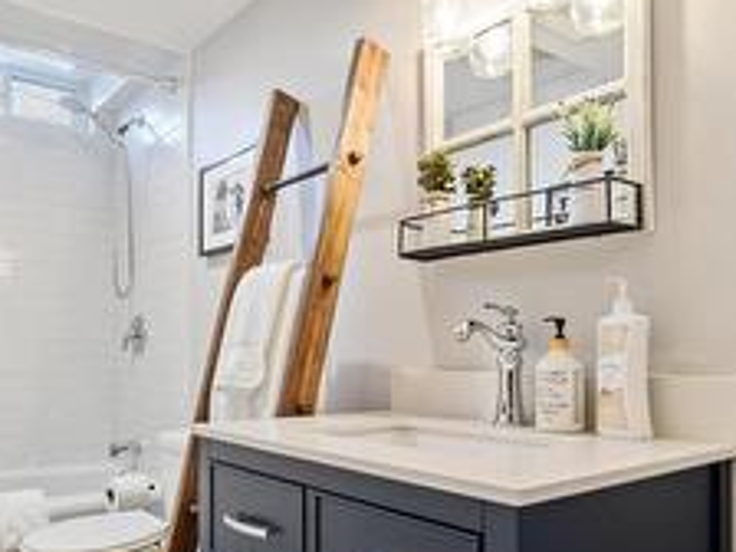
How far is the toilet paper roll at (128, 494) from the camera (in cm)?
250.9
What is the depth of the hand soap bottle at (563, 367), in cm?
125.7
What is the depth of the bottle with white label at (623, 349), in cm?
116.2
